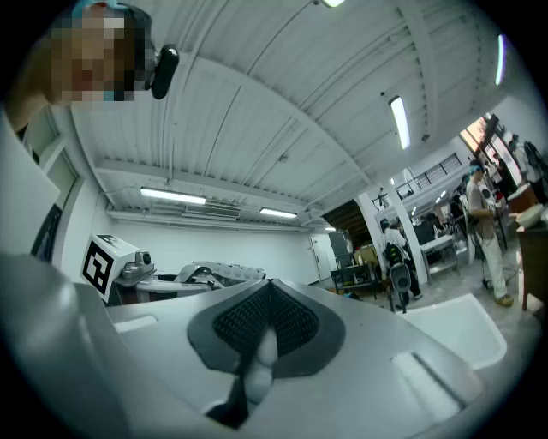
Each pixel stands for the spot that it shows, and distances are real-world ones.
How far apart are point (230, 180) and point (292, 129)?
49.41 inches

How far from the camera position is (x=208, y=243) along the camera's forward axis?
9.208 ft

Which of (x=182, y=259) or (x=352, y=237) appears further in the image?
(x=352, y=237)

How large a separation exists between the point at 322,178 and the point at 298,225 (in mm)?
2131

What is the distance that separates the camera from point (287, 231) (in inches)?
162.24

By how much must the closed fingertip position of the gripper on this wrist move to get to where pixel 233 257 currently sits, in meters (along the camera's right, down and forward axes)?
(-0.994, 0.917, 2.902)

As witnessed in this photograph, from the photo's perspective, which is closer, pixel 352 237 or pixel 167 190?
pixel 167 190

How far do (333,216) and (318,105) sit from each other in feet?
10.177

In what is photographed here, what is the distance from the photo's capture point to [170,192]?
5.369ft

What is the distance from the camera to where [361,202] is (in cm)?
285.1

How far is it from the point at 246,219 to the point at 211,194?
51.72 inches

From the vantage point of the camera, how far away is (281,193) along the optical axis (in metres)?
2.658

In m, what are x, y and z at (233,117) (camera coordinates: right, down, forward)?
(-0.440, -1.079, 1.151)

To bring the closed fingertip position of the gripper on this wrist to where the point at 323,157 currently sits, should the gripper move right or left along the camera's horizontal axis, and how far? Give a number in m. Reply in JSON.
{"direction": "right", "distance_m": 0.768}

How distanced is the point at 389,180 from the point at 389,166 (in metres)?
0.290

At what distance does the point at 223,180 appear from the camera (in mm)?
2060

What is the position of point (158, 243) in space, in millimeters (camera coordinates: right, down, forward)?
(-2452, 536, 2191)

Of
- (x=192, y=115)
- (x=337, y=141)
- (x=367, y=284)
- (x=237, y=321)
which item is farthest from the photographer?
(x=367, y=284)

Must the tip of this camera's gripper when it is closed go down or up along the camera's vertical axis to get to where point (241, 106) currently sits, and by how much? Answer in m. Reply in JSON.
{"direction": "up", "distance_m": 1.184}

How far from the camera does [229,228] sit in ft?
10.576

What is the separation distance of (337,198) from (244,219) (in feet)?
8.336

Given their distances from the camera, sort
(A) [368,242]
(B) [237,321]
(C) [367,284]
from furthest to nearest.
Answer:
(A) [368,242] → (C) [367,284] → (B) [237,321]

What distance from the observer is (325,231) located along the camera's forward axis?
4.523m

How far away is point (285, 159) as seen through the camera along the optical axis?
1.817m

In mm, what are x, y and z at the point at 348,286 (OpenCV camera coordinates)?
(1635, 1515, 2427)

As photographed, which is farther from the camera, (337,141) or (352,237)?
(352,237)

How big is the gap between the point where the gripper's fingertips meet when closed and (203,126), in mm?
1716
